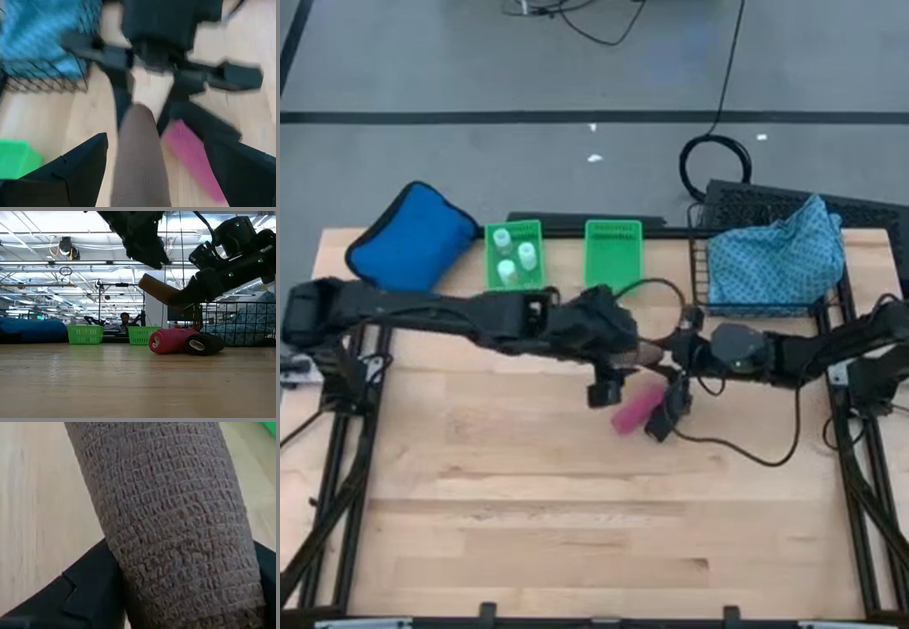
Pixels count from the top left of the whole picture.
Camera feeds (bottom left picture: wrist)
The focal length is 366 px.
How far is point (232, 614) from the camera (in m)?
0.072
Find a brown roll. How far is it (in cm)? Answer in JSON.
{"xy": [153, 456], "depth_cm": 8.1}
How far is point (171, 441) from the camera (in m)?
0.082
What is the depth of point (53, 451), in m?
0.295
